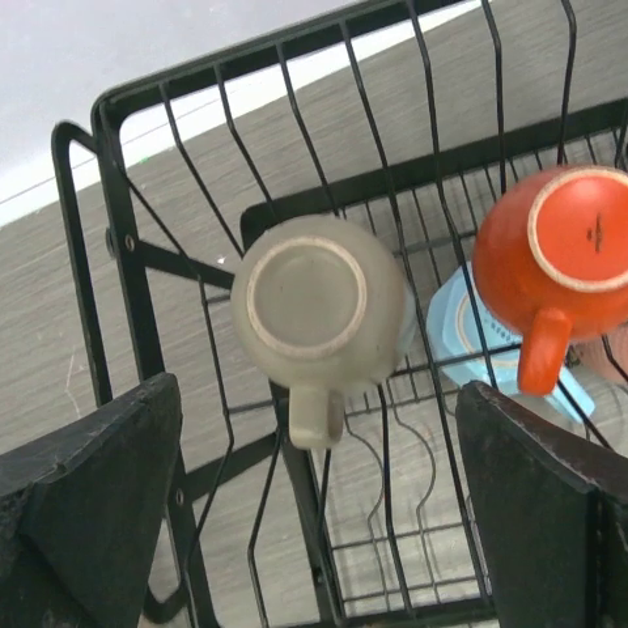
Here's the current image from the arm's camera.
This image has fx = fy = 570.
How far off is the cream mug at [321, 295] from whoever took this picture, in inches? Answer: 7.2 inches
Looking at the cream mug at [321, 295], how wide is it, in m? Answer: 0.059 meters
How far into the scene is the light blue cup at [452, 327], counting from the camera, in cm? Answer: 29.4 centimeters
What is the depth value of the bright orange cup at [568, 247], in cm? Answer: 17.2 centimeters
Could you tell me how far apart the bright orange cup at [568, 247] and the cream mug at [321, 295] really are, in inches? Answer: 3.1 inches
